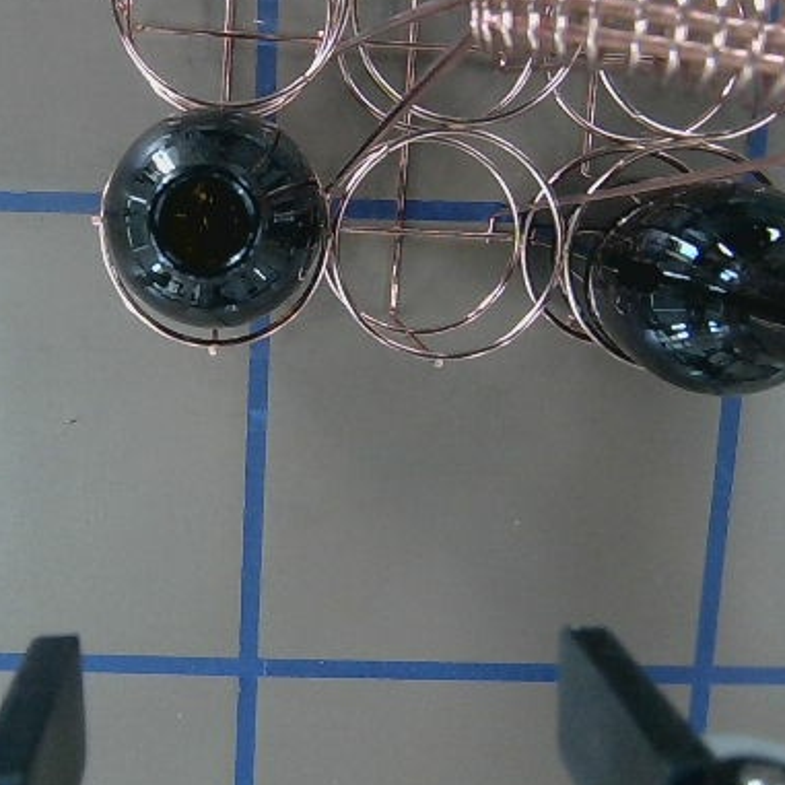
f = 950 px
Q1. how to center the jaws on the bottle at x=215, y=211? left or right, up or down, how much
(Unit: millimeters) A rough figure will do.
A1. Needs 19 mm to the left and 77 mm up to point at the bottle at x=215, y=211.

Q2. Does the TCP fall short of the bottle at x=215, y=211 after 30 mm along its heading? True or false?
A2. True

